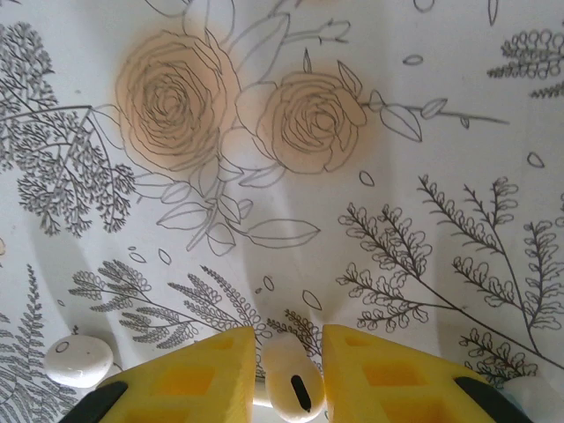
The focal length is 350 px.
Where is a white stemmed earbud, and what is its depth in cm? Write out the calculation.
Position in the image: (294, 381)
Opposite edges: (266, 391), (316, 367)
Size in the image = sqrt((316 - 266)**2 + (391 - 367)**2) = 55 px
Real size ~ 1.5 cm
Depth = focal length * real size / size in the image = 350 * 1.5 / 55 = 9.5 cm
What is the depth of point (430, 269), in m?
0.09
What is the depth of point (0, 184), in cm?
12.2
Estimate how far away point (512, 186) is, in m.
0.08
